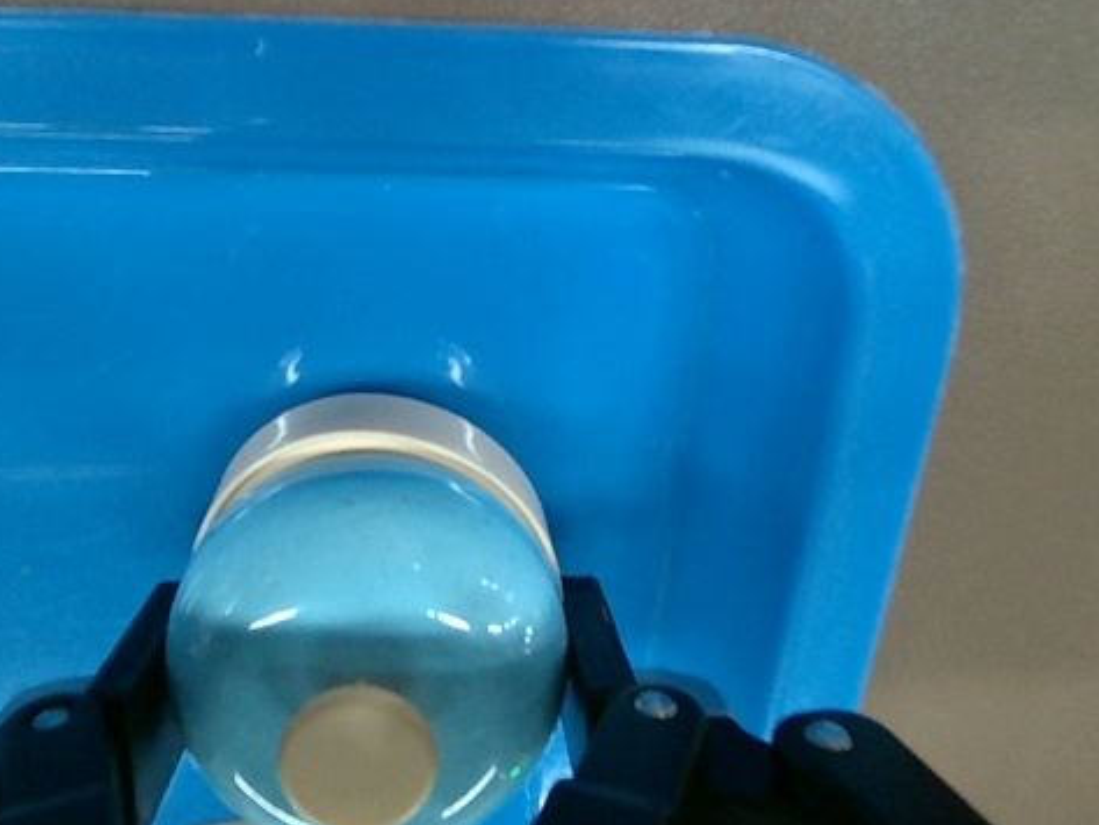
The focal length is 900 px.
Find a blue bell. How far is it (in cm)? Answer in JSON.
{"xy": [365, 661], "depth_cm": 11.6}
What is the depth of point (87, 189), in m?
0.138
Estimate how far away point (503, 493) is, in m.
0.136
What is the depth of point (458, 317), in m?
0.146
